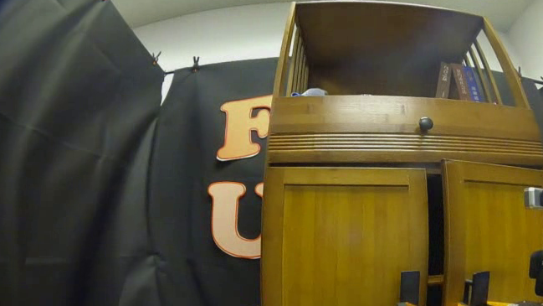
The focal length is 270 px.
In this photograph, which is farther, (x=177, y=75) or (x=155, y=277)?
(x=177, y=75)

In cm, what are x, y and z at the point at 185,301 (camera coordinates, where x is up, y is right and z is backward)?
(-62.6, -37.5, -86.4)

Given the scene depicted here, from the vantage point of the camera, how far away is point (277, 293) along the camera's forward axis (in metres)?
0.391

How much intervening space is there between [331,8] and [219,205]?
854 millimetres

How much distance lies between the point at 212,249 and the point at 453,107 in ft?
3.037

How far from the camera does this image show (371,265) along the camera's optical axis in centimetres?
37.1

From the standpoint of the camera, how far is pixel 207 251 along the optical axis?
0.944 m

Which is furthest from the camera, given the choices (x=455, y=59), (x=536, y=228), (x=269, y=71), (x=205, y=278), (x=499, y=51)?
(x=269, y=71)

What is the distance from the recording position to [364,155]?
0.439 meters

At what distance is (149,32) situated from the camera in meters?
2.046

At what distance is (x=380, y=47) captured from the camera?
0.822m

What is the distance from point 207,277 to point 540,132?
1.174 metres

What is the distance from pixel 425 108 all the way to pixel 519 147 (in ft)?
0.734

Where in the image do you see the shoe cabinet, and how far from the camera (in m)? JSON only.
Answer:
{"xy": [384, 217], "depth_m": 0.393}

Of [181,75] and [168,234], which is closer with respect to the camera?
[168,234]

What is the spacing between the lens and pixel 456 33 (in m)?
0.661

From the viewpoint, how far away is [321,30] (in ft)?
2.652

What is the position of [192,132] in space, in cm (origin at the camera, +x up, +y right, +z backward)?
(10.5, -34.8, -113.1)
